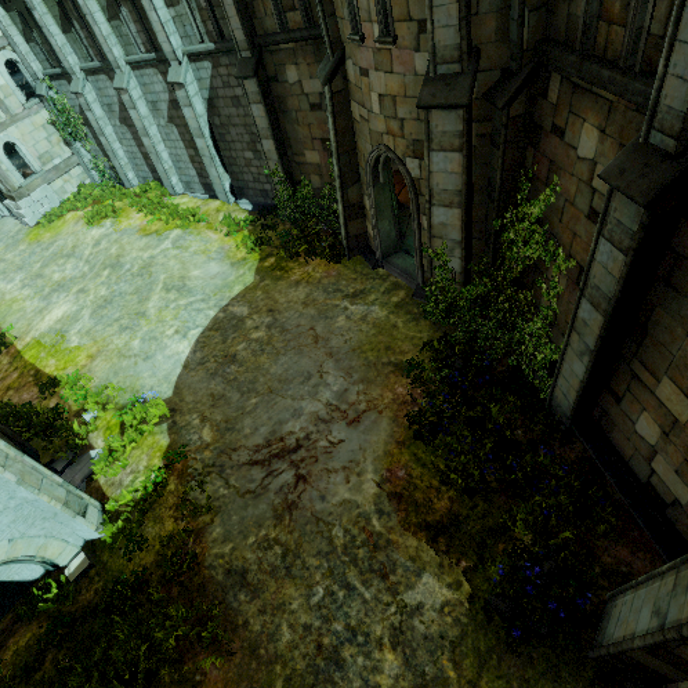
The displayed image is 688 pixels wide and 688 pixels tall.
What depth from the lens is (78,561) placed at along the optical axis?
8811mm

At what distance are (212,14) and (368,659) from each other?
1735cm

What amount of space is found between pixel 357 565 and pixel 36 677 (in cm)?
589

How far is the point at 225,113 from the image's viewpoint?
15.9 m

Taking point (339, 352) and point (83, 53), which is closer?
point (339, 352)

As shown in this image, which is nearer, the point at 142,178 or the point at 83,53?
the point at 83,53

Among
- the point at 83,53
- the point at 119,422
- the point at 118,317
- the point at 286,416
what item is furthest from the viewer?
the point at 83,53

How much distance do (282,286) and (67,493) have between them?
27.4 ft

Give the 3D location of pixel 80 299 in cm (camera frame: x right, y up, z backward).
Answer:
(-998, 171, -1597)

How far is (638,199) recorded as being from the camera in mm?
5451

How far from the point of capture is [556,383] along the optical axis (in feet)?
29.7

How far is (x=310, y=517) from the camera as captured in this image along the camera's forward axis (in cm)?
905

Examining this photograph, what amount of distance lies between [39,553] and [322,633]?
576 cm

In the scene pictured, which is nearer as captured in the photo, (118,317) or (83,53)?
(118,317)

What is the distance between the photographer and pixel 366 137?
1110 cm

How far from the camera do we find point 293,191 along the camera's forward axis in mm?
16462

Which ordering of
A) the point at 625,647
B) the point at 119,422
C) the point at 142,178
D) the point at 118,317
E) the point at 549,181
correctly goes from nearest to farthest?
the point at 625,647 < the point at 549,181 < the point at 119,422 < the point at 118,317 < the point at 142,178

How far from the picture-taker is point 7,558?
311 inches

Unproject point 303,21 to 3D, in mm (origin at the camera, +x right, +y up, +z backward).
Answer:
(-1176, 9029, -12157)

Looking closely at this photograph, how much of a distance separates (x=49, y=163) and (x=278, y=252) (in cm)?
1636

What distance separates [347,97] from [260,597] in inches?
453

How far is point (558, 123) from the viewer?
302 inches

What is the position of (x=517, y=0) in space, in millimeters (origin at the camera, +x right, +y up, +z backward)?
(2701, 5417, -7100)
